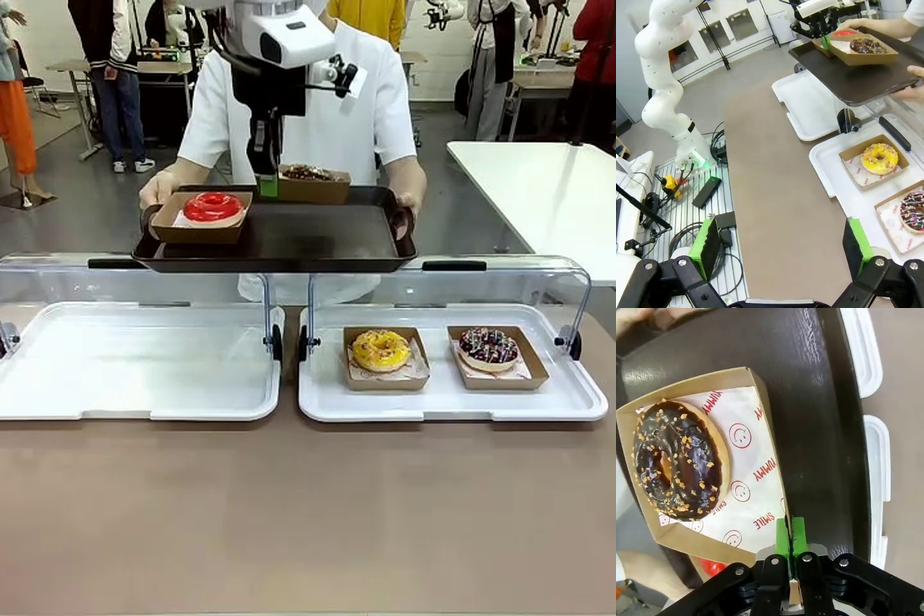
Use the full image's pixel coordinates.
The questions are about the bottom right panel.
<question>how far between pixel (888,453) and the chocolate donut at (681,463)
[cm] A rough figure will do. Number only.</question>
<answer>37</answer>
<question>Which one is closer to the lens, pixel (804,551) or the chocolate donut at (681,463), in this image?</question>
<answer>pixel (804,551)</answer>
<question>Which is the more distant of pixel (783,574) and pixel (888,453)?</question>
<answer>pixel (888,453)</answer>
<question>How long would a straight line from pixel (783,574) to pixel (895,420) be in cm? A rough figure will do. Number only.</question>
<answer>40</answer>
<question>I'm wondering how far pixel (711,514) is from pixel (748,449). [cm] A rough figure will do. Number only.</question>
<answer>7</answer>
<question>Distance of pixel (777,527) from the lens in cm? A rough figure will do. Number only.</question>
<answer>14</answer>
